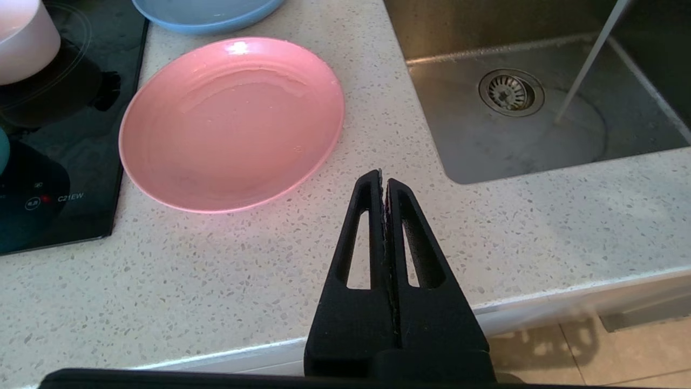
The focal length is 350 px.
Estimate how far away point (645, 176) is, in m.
0.297
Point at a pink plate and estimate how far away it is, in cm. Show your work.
Location: (231, 122)
Edges: (124, 166), (339, 84)
Size in pixels = sqrt((339 - 124)^2 + (166 - 84)^2) = 230 px
Actual size ≈ 20.4 cm
Depth = focal length * actual size / size in pixels = 350 * 20.4 / 230 = 31.0 cm
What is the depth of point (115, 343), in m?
0.257
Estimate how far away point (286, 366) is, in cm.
28.8
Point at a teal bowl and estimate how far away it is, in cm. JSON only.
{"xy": [3, 151], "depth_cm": 32.7}
